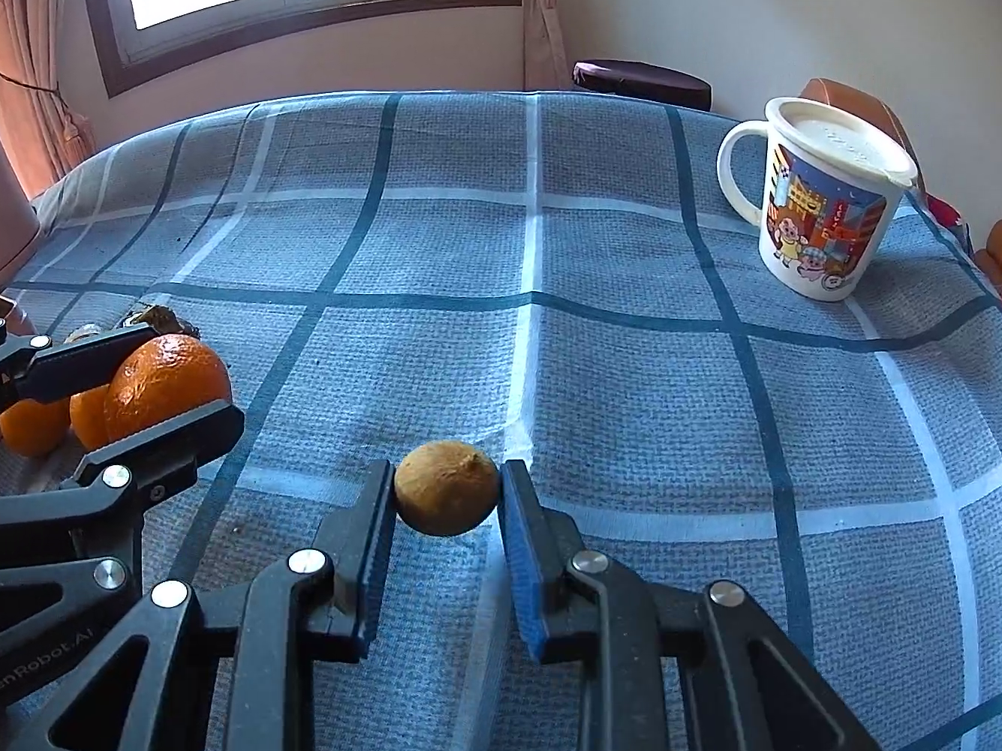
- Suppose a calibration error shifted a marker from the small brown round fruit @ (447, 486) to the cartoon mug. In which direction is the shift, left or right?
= right
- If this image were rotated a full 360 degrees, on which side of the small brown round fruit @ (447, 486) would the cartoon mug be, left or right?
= right
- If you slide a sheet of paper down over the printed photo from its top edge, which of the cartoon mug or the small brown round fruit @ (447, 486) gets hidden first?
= the cartoon mug
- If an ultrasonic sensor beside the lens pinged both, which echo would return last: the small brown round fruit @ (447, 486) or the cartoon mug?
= the cartoon mug
